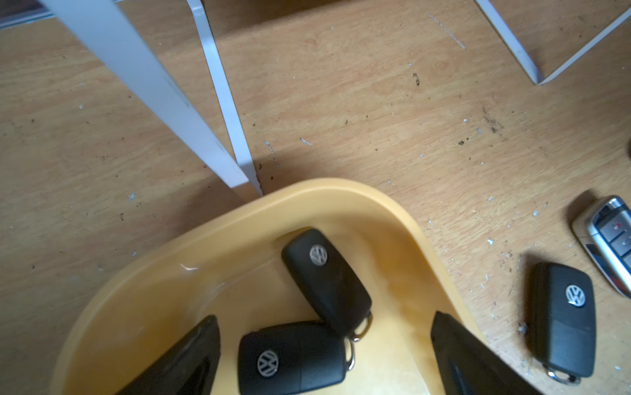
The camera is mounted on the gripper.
If I want the fingers aimed exactly at the car key, how do I shift them without going forward? Give it in inches. Return JSON. Use signs: + is right and down.
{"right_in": -0.7, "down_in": 1.8}
Give me the range from the camera to the car key. Give it in inches. Return JSON.
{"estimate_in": 5.0}
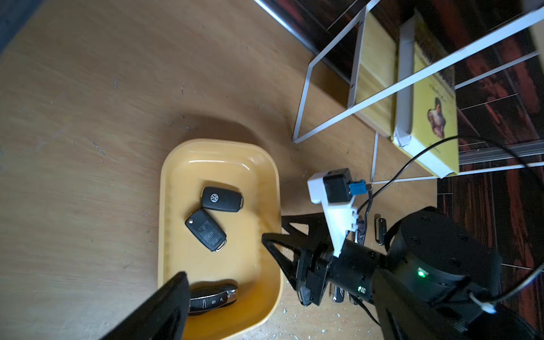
If I want the fingers aimed exactly at the chrome-edged key near <212, 297>, how do I shift them without going forward? Give it in inches. Return JSON. Positive means right and down.
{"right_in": -3.9, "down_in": 7.7}
Give me the range from the camera to the button key near <206, 229>. Give it in inches. Return JSON.
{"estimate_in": 11.6}
